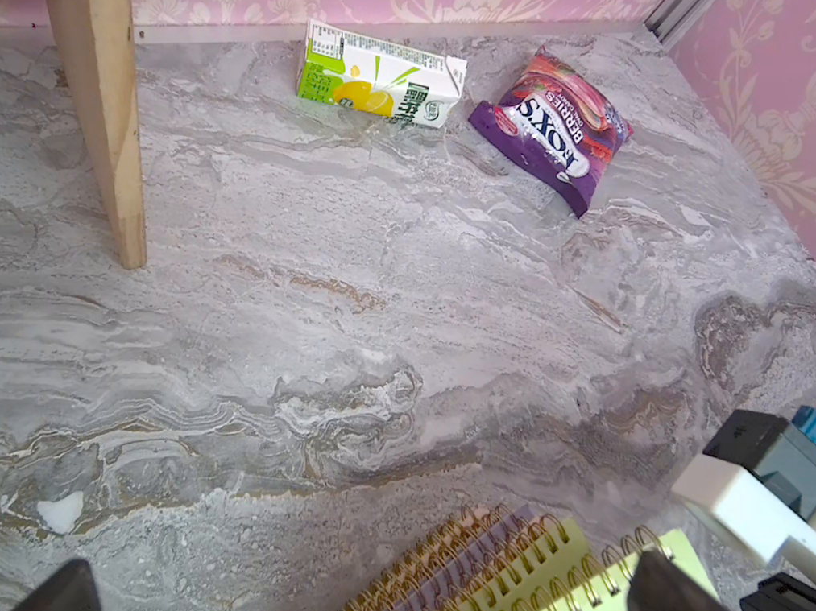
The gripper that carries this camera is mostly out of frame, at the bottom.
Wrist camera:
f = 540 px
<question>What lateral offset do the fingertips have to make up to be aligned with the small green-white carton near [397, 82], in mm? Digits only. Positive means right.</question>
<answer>+25</answer>
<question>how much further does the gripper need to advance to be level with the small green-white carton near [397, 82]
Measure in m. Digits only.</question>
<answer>0.402</answer>
